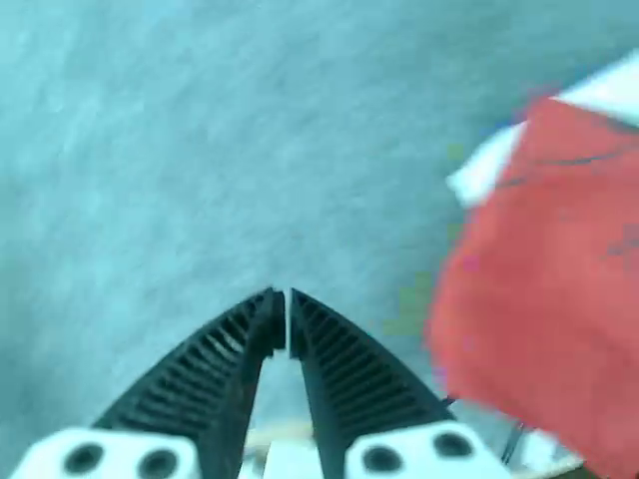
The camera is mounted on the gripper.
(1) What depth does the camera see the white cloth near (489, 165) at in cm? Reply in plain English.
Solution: 25.7cm, roughly.
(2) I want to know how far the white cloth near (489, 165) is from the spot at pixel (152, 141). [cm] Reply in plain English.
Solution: Close to 19.4cm.
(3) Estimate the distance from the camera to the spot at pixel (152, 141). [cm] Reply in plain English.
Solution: Somewhere near 26.5cm.
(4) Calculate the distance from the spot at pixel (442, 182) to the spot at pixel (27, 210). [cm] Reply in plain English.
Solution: I get 24.8cm.
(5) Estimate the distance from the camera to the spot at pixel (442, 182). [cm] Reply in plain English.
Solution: Close to 26.1cm.
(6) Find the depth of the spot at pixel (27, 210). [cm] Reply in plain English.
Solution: Roughly 27.5cm.
